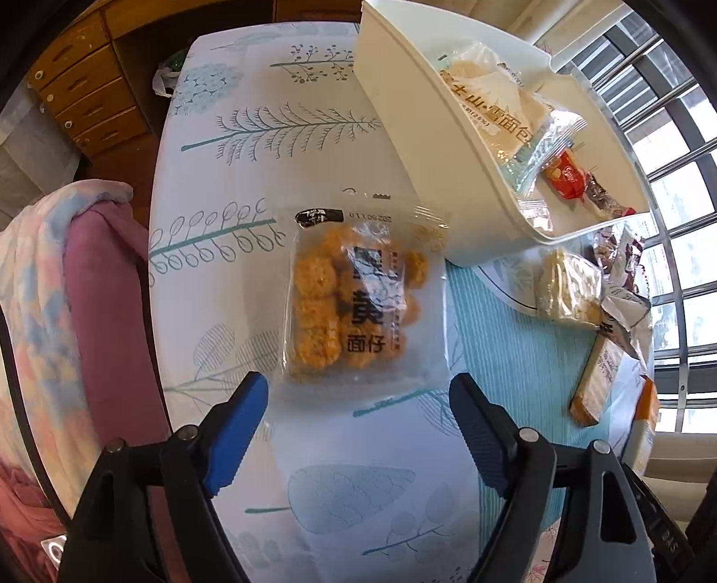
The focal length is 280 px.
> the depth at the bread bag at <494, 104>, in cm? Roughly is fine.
Approx. 18cm
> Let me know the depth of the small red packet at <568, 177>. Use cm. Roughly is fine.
Approx. 21cm
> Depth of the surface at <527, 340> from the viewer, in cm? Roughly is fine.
Approx. 20cm
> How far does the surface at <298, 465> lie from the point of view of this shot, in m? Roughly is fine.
Approx. 0.15m
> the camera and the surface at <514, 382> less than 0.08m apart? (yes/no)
No
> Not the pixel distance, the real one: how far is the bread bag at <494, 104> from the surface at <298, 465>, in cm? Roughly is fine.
Approx. 32cm
